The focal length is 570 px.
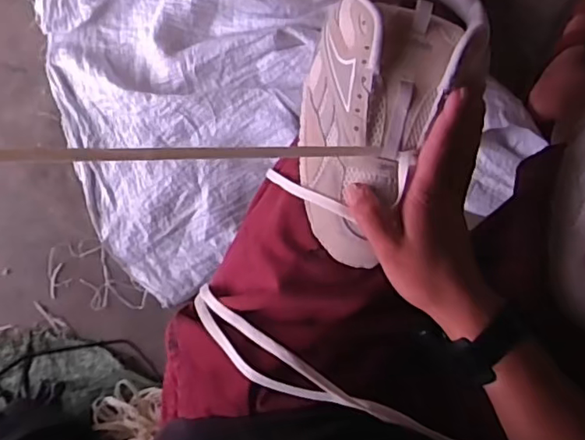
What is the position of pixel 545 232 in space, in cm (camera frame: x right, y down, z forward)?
(22.6, 1.1, 49.8)

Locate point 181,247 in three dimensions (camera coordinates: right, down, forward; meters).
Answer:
(-0.182, 0.044, 0.954)

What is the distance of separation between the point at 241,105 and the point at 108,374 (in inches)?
18.96

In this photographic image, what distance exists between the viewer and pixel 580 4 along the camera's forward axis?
94.9 centimetres

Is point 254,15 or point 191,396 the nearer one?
point 191,396

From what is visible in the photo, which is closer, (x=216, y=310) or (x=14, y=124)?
(x=216, y=310)

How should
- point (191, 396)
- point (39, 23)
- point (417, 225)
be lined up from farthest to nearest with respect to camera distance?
1. point (39, 23)
2. point (191, 396)
3. point (417, 225)

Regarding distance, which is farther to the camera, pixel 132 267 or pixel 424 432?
pixel 132 267

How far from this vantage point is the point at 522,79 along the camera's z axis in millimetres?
953

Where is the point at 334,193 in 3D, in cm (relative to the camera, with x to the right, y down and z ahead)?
(3.4, -2.1, 45.2)

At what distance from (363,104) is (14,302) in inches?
30.66

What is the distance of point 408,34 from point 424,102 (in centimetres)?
5.2

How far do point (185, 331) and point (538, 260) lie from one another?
313 mm

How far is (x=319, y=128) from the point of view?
1.501 feet

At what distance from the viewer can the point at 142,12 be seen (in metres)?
0.962

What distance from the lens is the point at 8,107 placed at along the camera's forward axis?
0.995 metres

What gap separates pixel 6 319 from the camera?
0.971m

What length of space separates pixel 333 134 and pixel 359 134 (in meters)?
0.026

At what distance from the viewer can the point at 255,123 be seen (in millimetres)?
954

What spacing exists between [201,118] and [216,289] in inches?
18.96

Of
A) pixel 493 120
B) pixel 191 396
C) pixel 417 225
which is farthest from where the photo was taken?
pixel 493 120

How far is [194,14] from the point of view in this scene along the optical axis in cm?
95.0

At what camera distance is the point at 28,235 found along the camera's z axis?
0.970 meters
